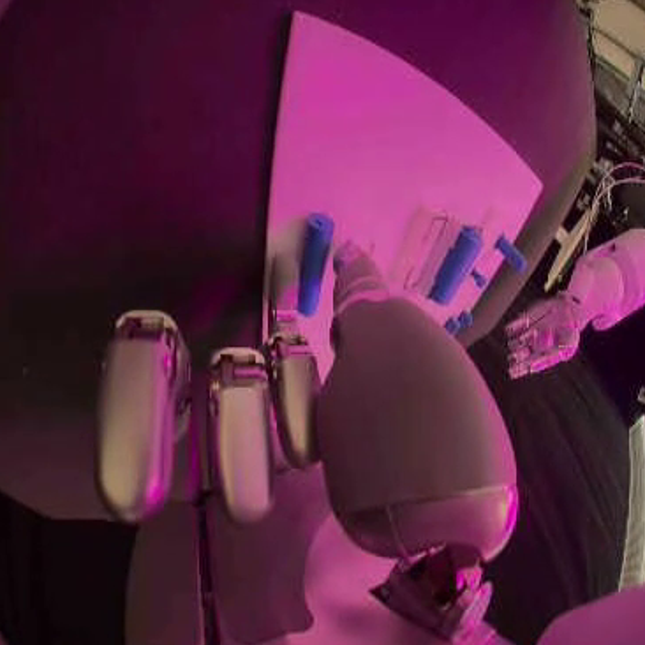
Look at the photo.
Q: depth of point (207, 192)
A: 3.5 inches
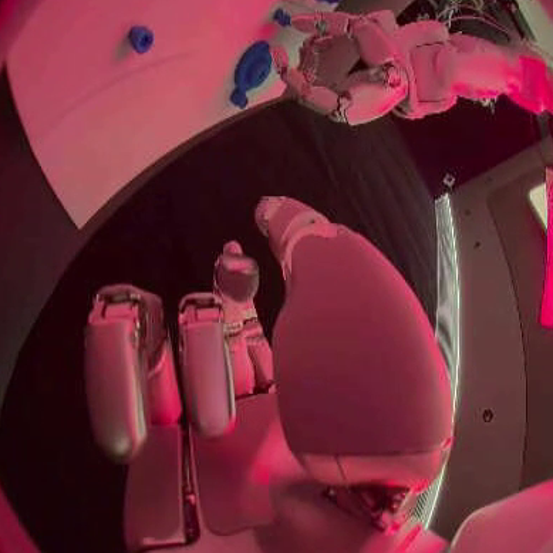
Q: depth of point (397, 222)
A: 49.6 inches
